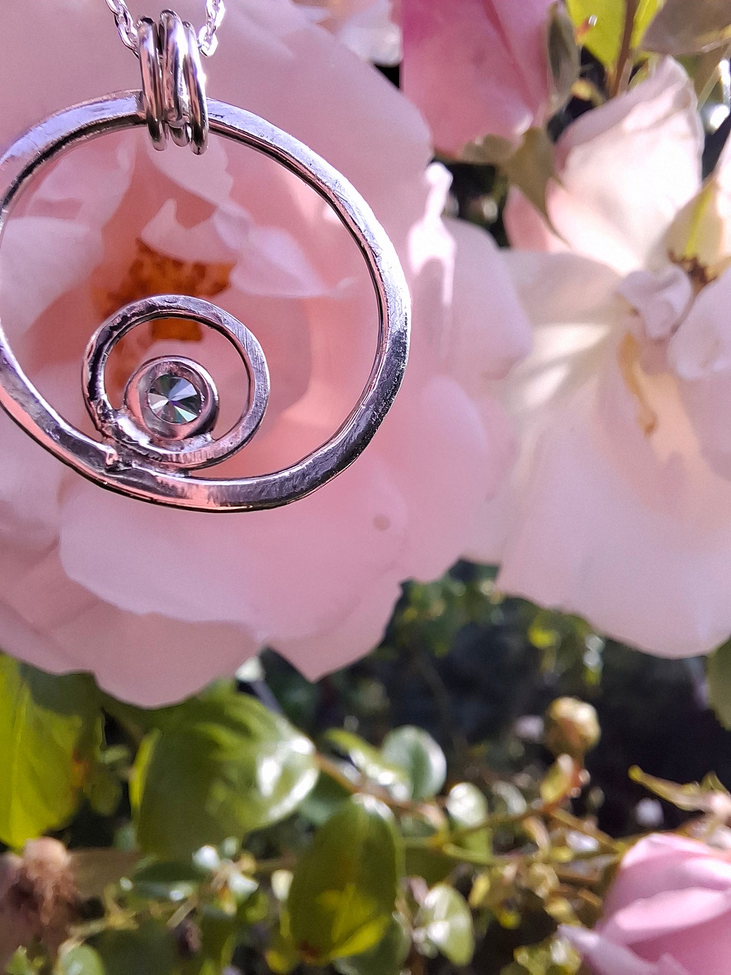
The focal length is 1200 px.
the pale pink rose petal at [239, 554] measured length:
4 cm.
the green leaf at [217, 772] distance from viewpoint:
19 cm.
grip width for the green leaf at [217, 772]:
2 cm.
the pink flower petal at [623, 175] to the green leaf at [217, 772] straight line:
11 cm.
